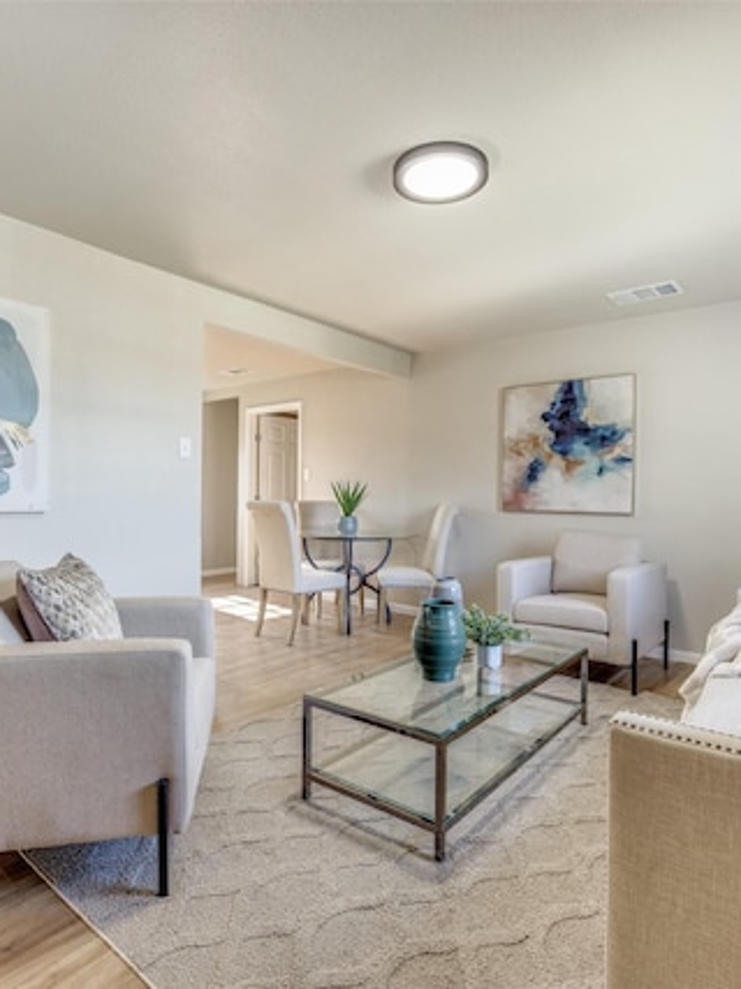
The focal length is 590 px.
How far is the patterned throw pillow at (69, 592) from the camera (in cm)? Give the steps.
Opposite edges: (16, 598), (113, 598)
Real size: about 28.2 cm
Size in pixels = 113 - 16 = 97 px
Distance from the camera = focal length * real size / size in pixels = 590 * 28.2 / 97 = 171.5 cm
